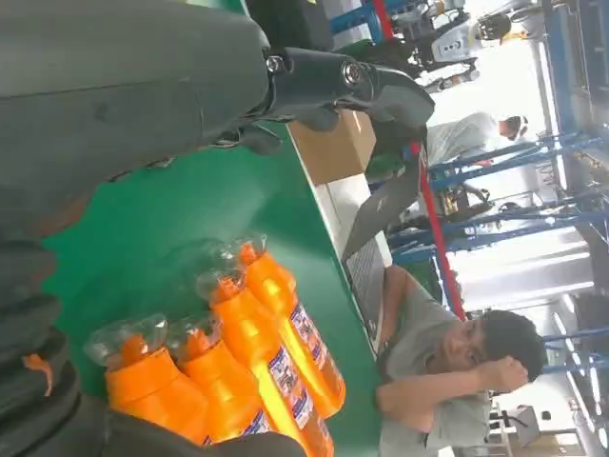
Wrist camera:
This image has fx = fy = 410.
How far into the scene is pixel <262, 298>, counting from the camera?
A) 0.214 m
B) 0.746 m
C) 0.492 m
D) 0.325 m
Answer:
C
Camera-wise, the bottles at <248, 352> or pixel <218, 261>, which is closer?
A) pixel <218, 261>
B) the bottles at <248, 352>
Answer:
B
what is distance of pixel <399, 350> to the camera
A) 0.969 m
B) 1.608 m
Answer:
A
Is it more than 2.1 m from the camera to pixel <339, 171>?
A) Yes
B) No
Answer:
B
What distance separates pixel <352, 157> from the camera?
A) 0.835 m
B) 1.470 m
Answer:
A
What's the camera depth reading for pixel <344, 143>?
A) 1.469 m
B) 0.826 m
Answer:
B
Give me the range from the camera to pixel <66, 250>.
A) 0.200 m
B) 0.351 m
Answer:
B
